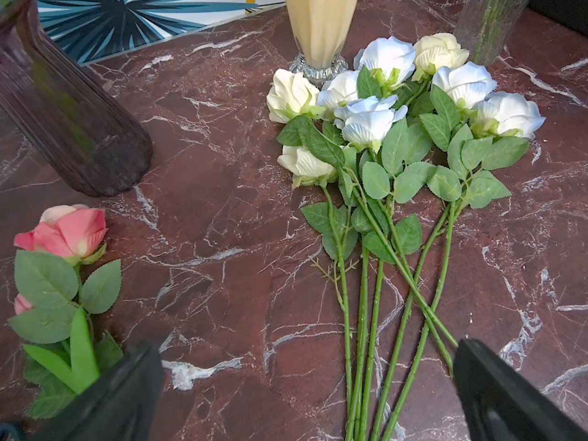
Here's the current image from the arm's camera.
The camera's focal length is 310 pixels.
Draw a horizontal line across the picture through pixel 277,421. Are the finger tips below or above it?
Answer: above
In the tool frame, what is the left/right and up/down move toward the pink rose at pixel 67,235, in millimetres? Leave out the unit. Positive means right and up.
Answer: -241, -100
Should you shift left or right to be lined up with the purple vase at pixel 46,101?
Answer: left
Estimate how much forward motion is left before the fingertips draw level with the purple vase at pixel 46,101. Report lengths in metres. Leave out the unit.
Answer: 0.205
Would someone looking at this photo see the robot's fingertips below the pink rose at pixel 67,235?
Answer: yes
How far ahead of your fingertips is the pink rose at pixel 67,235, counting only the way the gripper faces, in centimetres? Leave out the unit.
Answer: 19.0
